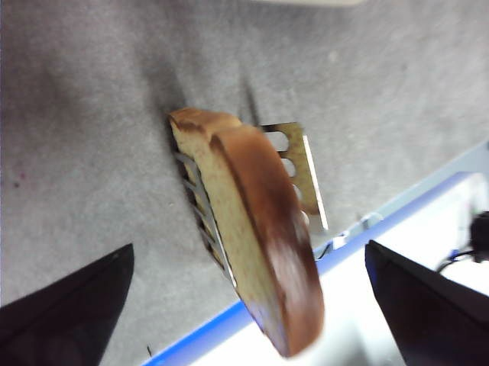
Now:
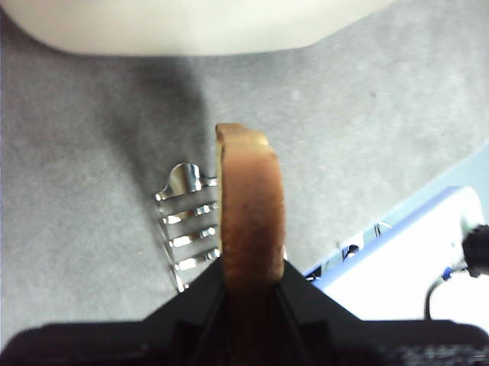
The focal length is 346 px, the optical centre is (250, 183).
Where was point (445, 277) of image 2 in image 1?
[451, 260]
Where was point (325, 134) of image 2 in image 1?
[356, 102]
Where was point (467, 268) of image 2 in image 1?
[472, 252]
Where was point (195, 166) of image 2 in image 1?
hidden
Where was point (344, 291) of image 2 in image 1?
[359, 265]
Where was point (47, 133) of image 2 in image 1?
[84, 64]
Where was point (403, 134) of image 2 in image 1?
[427, 112]
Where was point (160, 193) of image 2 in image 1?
hidden
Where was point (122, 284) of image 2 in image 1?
[151, 236]
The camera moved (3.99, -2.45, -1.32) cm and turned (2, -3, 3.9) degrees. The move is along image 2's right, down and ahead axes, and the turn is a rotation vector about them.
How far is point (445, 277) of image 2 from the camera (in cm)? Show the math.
Match in image 1: (451, 260)
Lens distortion: small
Corrected for the turn = (451, 260) rotated by (-2, 3, -3.9) degrees = (483, 260)
Parallax in x = 483 - 445 = 38 px
Pixels from centre = 483 - 250 = 233 px
Depth = (focal length × move right - pixels from centre × move ahead) / parallax = (346 × 3.99 - 233 × (-1.32)) / 38 = (1380.54 - (-307.56)) / 38 = 1688.1 / 38 = 44.4 cm
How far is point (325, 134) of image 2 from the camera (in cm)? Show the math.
Match in image 1: (356, 102)
Lens distortion: small
Corrected for the turn = (356, 102) rotated by (-2, 3, -3.9) degrees = (370, 106)
Parallax in x = 370 - 325 = 45 px
Pixels from centre = 370 - 250 = 120 px
Depth = (focal length × move right - pixels from centre × move ahead) / parallax = (346 × 3.99 - 120 × (-1.32)) / 45 = (1380.54 - (-158.4)) / 45 = 1538.94 / 45 = 34.2 cm
